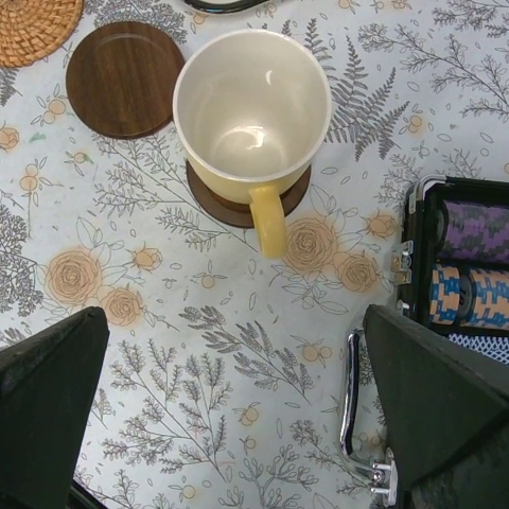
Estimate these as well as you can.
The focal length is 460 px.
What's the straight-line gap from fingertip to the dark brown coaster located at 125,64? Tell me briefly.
Approximately 26.4 centimetres.
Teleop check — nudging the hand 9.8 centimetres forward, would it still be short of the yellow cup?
yes
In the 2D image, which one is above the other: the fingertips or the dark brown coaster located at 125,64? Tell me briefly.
In the 2D image, the dark brown coaster located at 125,64 is above the fingertips.
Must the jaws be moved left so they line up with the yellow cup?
no
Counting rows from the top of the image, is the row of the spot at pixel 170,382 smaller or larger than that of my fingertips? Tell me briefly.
The row number is larger for the spot at pixel 170,382.
